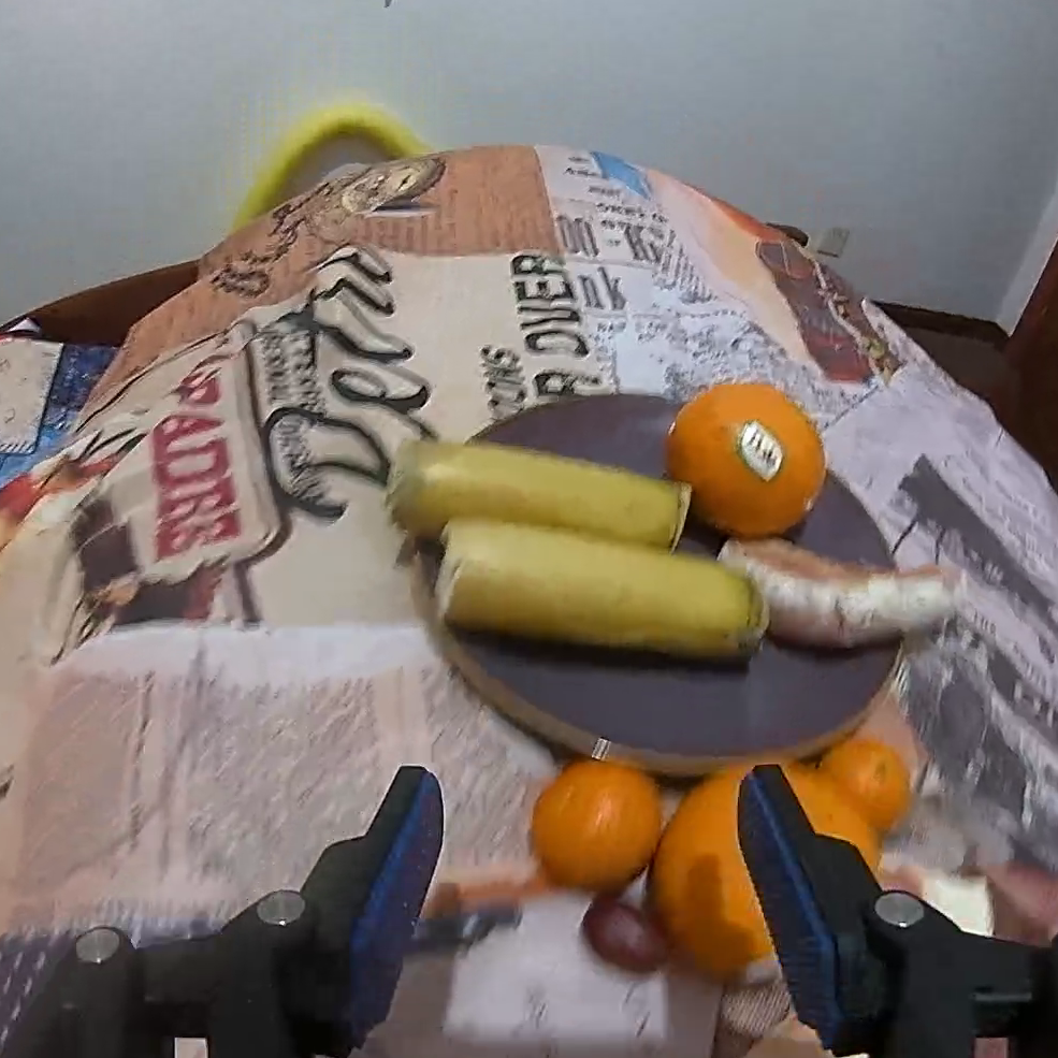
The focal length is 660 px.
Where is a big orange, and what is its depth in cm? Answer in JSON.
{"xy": [750, 455], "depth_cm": 23.9}
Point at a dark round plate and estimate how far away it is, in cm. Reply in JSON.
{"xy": [660, 713], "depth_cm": 21.7}
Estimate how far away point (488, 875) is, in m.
0.178
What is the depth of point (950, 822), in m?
0.202
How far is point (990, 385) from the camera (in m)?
1.733
